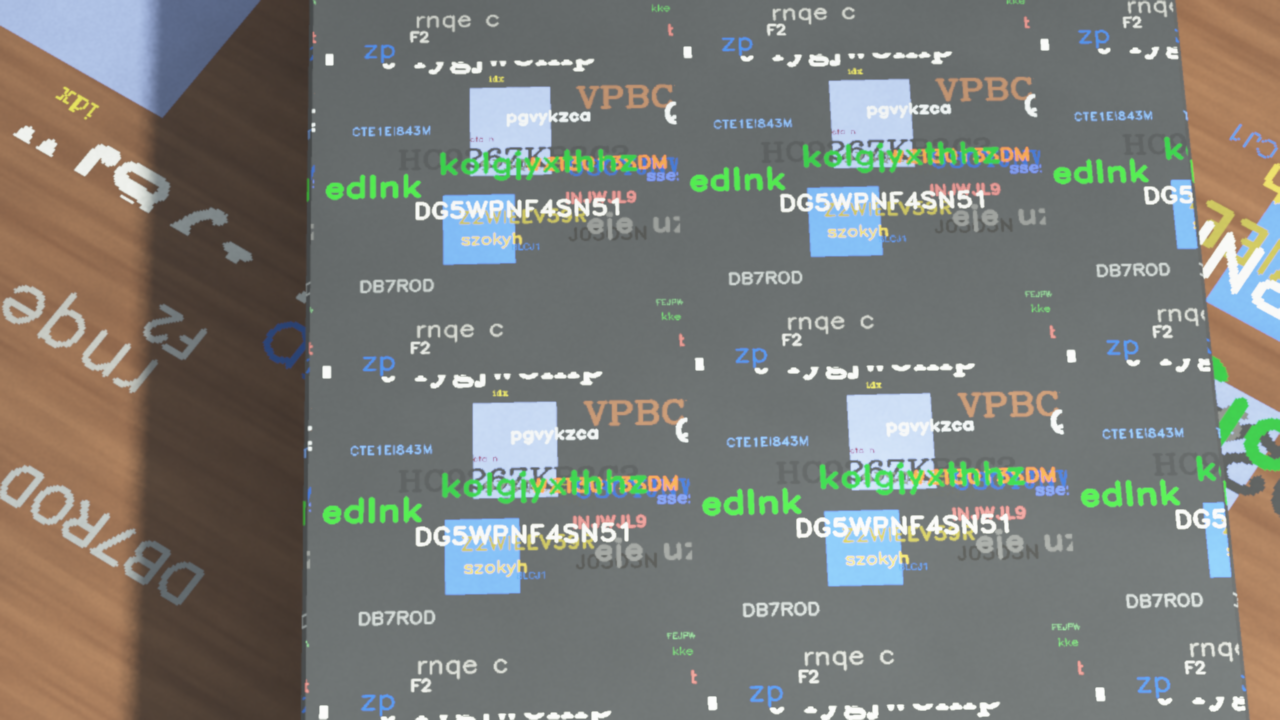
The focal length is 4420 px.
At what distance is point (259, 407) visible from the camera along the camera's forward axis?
0.850 meters

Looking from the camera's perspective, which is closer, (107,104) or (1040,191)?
(1040,191)

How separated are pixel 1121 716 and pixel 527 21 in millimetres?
174

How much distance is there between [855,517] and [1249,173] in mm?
151

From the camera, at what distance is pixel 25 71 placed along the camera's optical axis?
887 millimetres

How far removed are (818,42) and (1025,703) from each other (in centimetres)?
13.8

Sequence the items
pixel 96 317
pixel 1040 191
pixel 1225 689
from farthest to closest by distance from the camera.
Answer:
pixel 96 317 → pixel 1040 191 → pixel 1225 689

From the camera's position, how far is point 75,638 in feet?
2.709

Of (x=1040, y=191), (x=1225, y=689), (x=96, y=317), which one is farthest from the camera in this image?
(x=96, y=317)

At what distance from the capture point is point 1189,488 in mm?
771

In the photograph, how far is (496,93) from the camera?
2.660 feet

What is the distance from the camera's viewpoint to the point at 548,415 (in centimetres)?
77.8

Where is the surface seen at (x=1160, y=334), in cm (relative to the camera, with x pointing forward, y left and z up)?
(78.6, -9.3, 0.5)

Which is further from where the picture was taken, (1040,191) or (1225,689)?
(1040,191)

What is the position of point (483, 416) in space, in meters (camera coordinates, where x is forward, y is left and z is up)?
(0.778, 0.028, -0.010)

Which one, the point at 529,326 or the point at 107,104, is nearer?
the point at 529,326

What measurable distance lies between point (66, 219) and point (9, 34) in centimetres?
4.6

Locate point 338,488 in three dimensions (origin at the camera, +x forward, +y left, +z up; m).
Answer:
(0.771, 0.053, -0.022)

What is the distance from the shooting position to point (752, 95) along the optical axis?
2.660 ft

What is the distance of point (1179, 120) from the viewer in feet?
2.652

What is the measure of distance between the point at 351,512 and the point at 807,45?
0.415 ft

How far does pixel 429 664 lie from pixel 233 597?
0.086m

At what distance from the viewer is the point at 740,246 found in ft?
2.608
